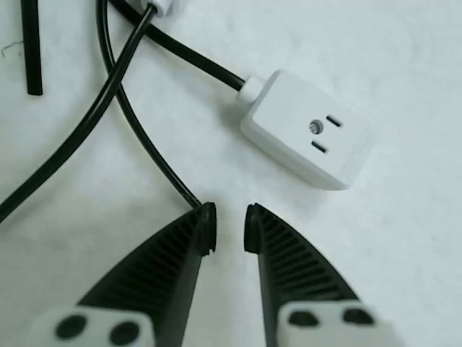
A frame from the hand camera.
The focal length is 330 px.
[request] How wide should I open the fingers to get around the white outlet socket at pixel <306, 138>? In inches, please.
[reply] 1.5 in.
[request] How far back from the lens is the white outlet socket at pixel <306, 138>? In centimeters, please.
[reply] 14.5 cm.
